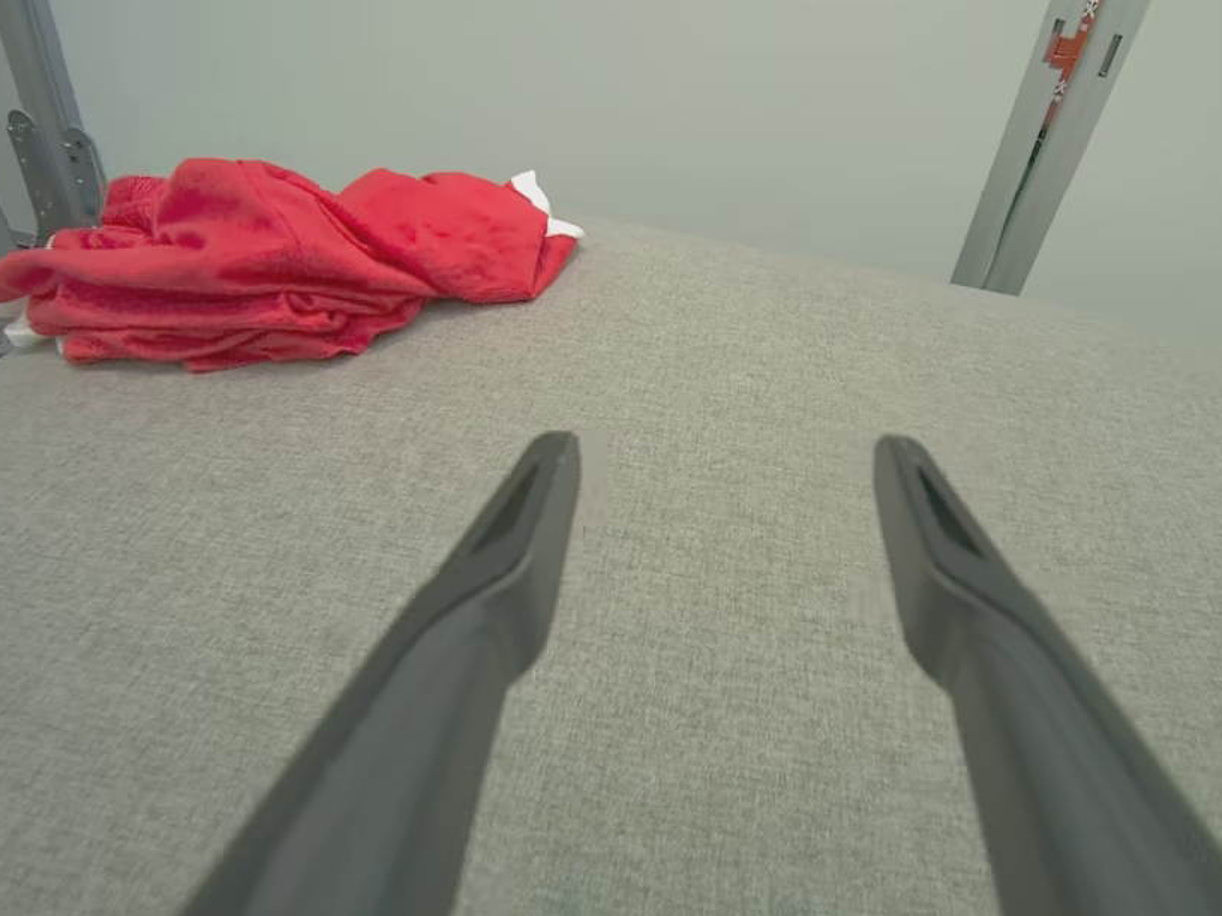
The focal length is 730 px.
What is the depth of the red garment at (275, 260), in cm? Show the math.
Physical size ≈ 7.5 cm
Endpoints: (270, 360), (281, 168)
Size in the image = √((281 − 270)² + (360 − 168)²) = 192 px
Distance from the camera = focal length × physical size ÷ size in the image = 730 × 7.5 ÷ 192 = 28.5 cm
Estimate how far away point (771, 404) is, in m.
0.302
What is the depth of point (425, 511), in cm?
23.4
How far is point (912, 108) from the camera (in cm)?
67.8
